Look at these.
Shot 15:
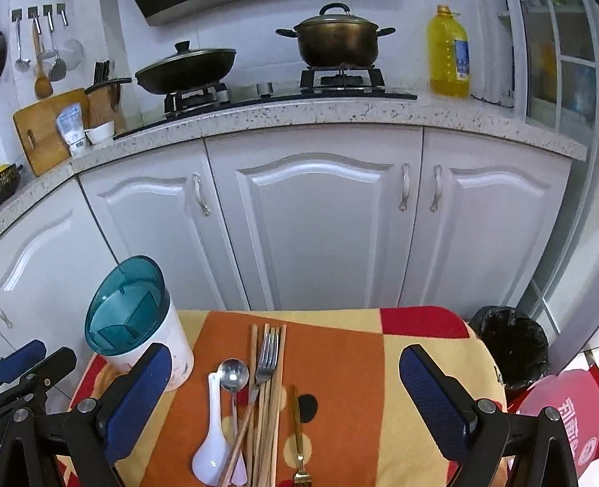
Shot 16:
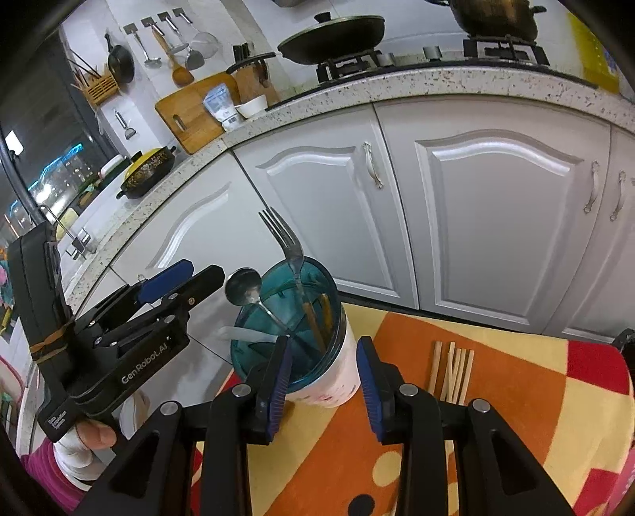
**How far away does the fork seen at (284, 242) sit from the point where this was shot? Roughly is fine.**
roughly 22 centimetres

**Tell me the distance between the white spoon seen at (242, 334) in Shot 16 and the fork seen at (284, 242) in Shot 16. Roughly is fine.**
roughly 10 centimetres

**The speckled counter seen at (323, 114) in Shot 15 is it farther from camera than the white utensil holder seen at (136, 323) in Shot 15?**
yes

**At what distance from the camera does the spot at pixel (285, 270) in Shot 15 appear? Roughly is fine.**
roughly 72 centimetres

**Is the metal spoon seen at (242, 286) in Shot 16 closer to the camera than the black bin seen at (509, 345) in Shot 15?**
yes

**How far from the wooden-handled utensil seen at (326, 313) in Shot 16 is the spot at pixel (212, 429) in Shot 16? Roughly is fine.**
roughly 14 centimetres

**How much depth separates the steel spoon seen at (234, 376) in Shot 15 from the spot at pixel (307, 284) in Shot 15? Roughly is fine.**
roughly 44 centimetres

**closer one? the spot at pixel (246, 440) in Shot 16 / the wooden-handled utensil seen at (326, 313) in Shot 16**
the spot at pixel (246, 440) in Shot 16

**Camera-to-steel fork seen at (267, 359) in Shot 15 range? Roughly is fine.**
roughly 32 centimetres

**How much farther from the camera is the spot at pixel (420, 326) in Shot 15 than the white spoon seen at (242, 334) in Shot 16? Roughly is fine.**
12 centimetres

